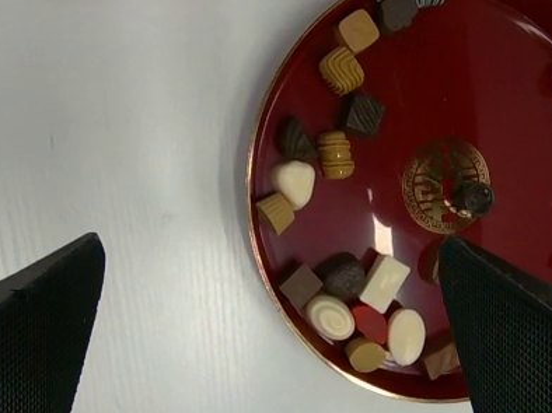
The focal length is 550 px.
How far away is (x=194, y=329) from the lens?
368mm

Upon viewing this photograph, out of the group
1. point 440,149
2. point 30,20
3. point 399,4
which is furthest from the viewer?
point 440,149

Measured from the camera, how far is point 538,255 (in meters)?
0.42

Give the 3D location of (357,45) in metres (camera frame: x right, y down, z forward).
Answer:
(0.054, -0.107, 0.360)

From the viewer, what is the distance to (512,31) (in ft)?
1.29

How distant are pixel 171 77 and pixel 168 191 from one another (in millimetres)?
73

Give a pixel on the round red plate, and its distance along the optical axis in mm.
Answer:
[492,53], 393 mm

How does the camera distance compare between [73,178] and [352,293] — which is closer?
[73,178]

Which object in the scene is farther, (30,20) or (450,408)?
(450,408)

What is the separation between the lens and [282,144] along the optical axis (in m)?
0.35

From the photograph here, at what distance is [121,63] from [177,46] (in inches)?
1.45

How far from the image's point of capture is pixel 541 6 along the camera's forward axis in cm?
38.0

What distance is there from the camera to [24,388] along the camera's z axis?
0.344ft

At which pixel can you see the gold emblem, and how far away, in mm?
[443,184], 393 mm

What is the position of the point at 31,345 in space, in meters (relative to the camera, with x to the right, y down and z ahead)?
(-0.047, 0.027, 0.107)

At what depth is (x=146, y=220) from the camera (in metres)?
0.35

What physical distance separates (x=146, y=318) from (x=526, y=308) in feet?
0.97

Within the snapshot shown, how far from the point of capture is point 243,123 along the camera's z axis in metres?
0.36

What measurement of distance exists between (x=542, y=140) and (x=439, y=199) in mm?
97
